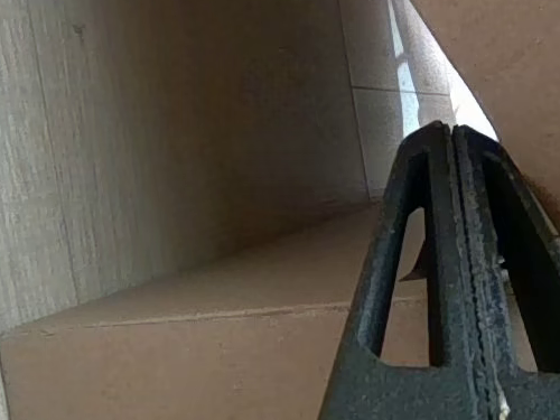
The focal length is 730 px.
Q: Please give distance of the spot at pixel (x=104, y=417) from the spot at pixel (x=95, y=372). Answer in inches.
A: 0.4
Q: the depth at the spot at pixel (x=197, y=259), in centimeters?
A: 23.8
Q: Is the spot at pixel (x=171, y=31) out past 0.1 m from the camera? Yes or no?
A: yes
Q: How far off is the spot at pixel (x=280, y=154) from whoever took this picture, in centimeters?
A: 29.8
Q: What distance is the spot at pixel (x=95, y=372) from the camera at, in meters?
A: 0.161
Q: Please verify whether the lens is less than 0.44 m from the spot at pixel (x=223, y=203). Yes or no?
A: yes
